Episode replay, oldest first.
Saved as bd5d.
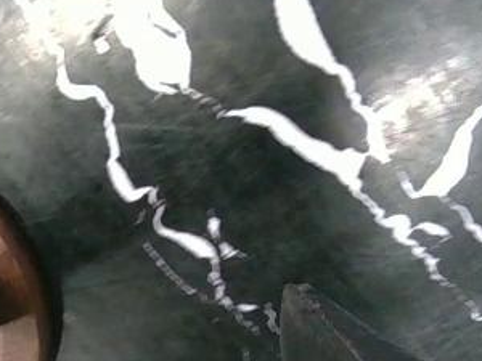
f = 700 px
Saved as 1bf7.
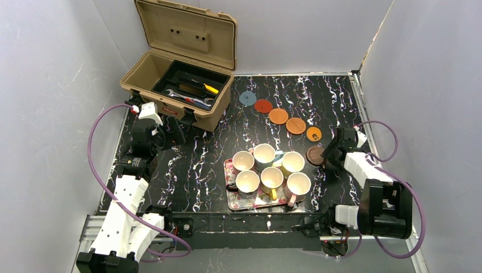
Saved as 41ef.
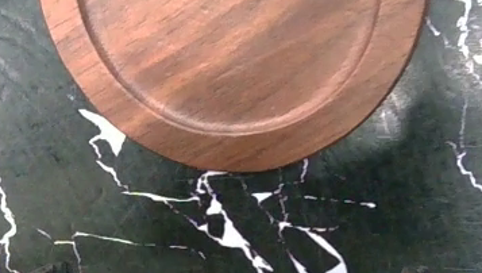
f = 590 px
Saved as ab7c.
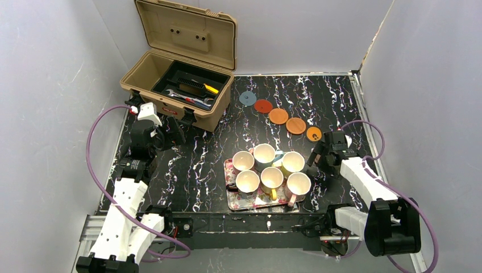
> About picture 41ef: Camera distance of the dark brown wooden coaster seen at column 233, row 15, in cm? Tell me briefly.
Approximately 14.0 cm.
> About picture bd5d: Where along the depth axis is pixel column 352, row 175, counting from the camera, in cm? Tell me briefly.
Close to 14.7 cm.
